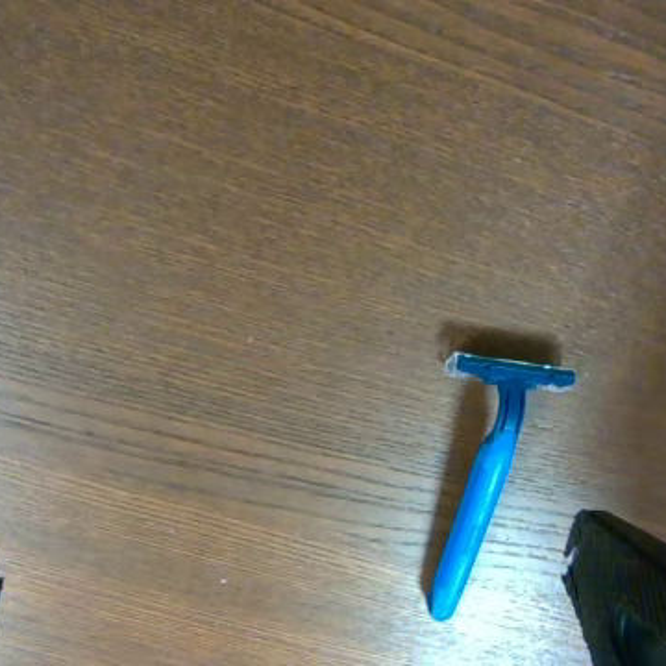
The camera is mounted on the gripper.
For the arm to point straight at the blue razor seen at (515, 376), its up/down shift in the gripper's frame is 3.1 centimeters down.
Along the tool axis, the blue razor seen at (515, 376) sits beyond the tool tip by 10.7 centimeters.
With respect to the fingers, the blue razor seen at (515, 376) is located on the right.
